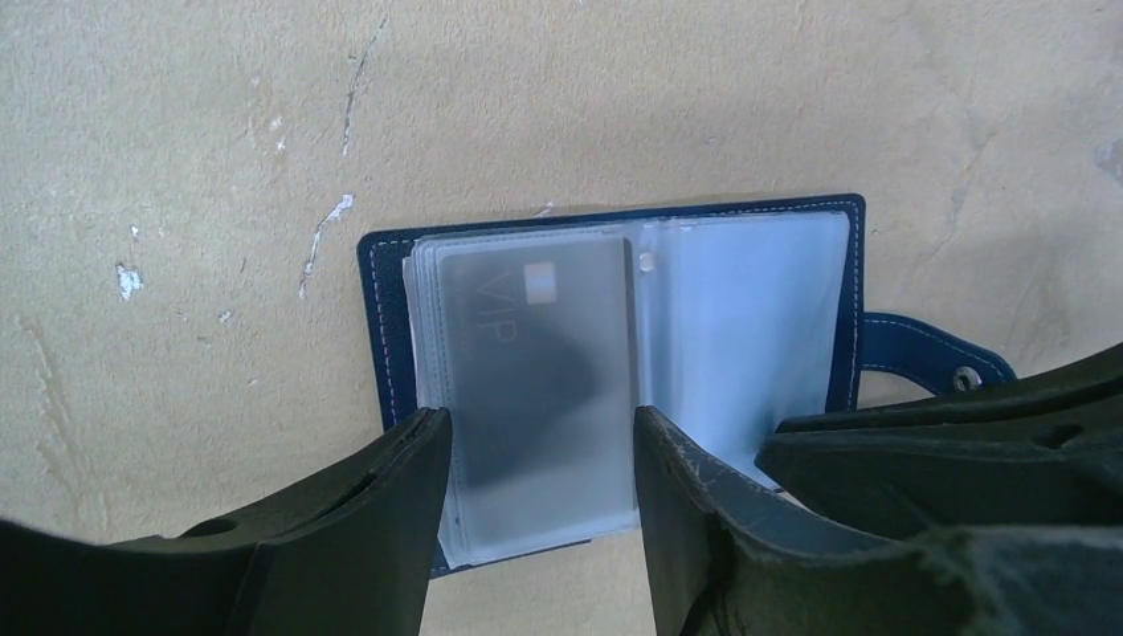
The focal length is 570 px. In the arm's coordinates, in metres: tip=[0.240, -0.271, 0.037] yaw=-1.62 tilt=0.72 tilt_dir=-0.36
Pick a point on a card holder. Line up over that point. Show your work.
Card holder: at (583, 321)
Spot straight below the gripper: (528, 403)
Offset right in the picture: about 0.016 m
Offset up in the picture: about 0.023 m
Picture right, in the arm's axes = (cos(yaw), sin(yaw)) = (cos(-1.62), sin(-1.62)) = (-0.049, -0.999)
Picture up, in the arm's axes = (-sin(yaw), cos(yaw)) = (0.999, -0.049)
Move = offset right * picture right + offset up * picture up = 0.016 * (-0.049, -0.999) + 0.023 * (0.999, -0.049) = (0.022, -0.017) m
Target = tip + move = (0.240, -0.271) + (0.022, -0.017) = (0.262, -0.288) m
Length of the move = sqrt(0.022^2 + (-0.017)^2) = 0.028 m
Lined up already (within 0.02 m)? 0.028 >= 0.02, so no
